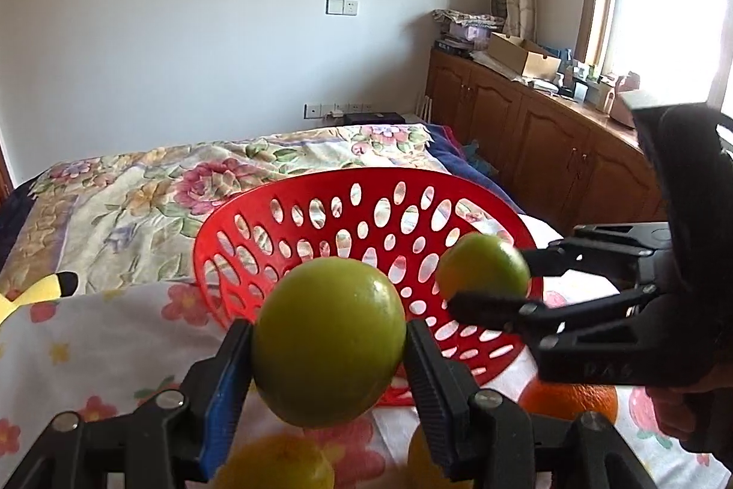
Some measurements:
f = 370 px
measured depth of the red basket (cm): 35
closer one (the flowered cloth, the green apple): green apple
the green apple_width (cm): 4
